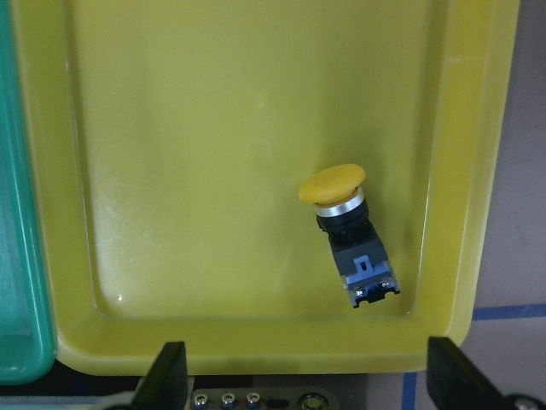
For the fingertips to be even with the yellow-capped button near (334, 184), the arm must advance 5.9 cm.
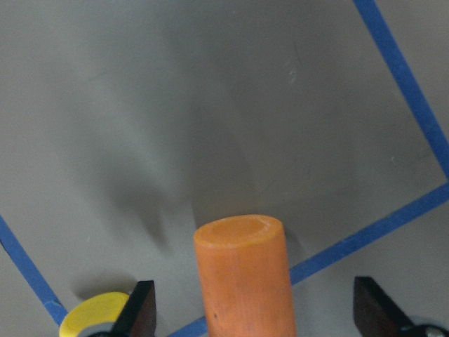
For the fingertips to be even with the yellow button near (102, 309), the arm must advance 1.6 cm.
